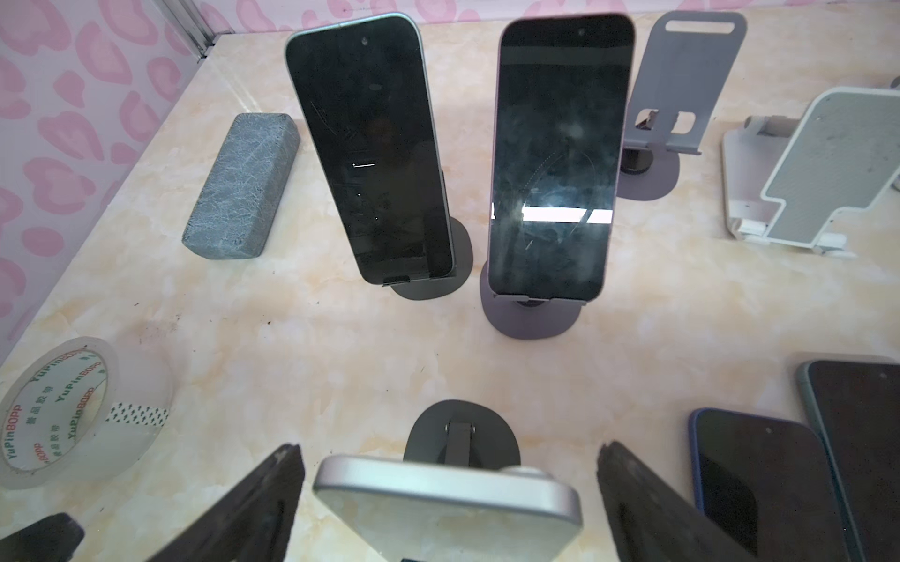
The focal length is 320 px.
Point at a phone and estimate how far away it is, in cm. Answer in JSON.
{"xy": [354, 63], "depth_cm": 16.1}
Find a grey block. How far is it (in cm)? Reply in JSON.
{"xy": [229, 223], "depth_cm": 29.9}
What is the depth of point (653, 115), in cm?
24.5
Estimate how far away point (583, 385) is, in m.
0.23
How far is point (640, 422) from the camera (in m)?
0.22
